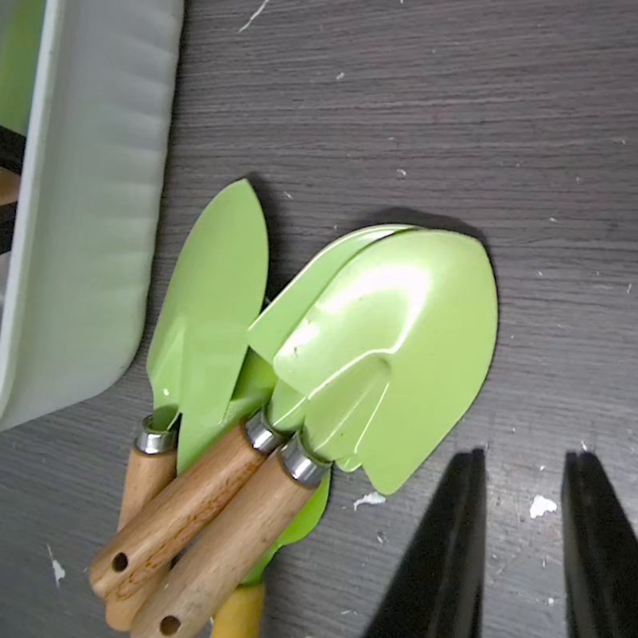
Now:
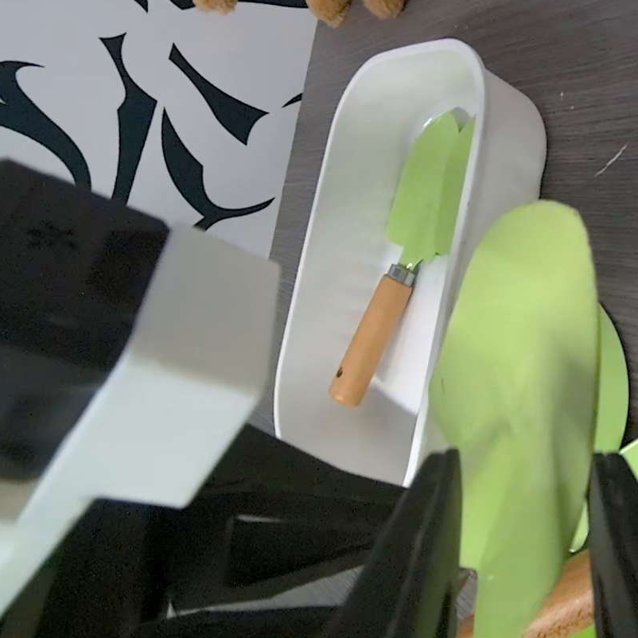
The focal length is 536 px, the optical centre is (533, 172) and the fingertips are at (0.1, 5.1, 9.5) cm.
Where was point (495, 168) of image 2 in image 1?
[97, 12]
